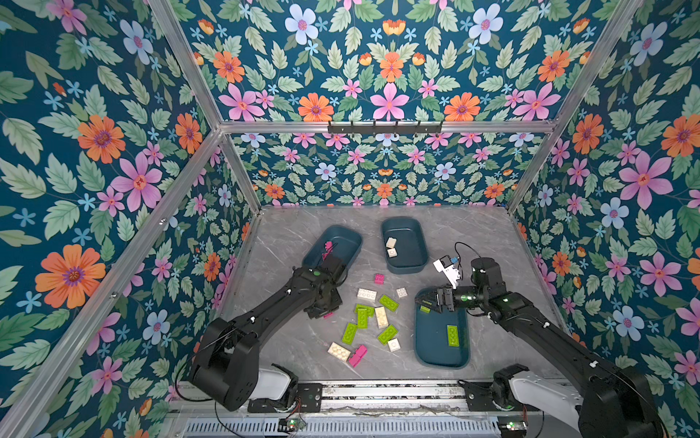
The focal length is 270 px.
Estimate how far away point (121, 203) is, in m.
0.610
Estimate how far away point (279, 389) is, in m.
0.618
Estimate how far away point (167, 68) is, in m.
0.739
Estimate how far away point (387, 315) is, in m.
0.896
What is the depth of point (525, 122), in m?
0.946
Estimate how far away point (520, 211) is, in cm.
119.8
